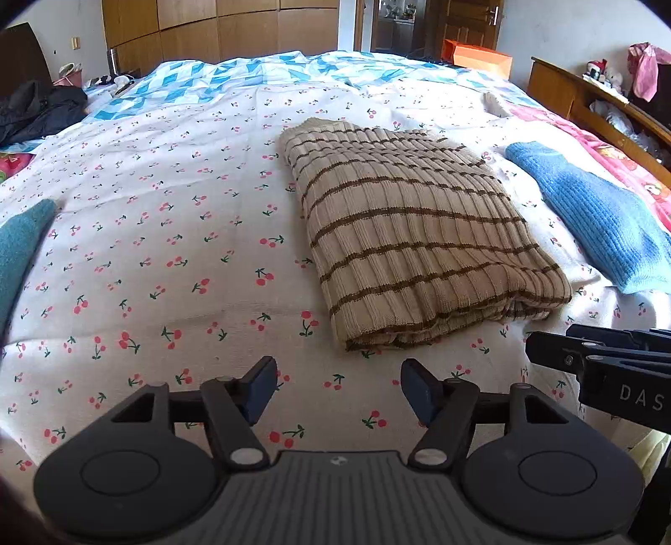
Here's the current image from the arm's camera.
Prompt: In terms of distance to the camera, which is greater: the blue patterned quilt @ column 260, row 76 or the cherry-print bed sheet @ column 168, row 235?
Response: The blue patterned quilt

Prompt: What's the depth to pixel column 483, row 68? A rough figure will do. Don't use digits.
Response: Thirty-five inches

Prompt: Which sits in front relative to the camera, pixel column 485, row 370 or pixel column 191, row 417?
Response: Pixel column 191, row 417

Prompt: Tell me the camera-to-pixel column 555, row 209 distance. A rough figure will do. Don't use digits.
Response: Eleven inches

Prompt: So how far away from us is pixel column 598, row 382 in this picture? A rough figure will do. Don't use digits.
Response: Three inches

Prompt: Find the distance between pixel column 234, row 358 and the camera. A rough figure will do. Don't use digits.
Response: Seven inches

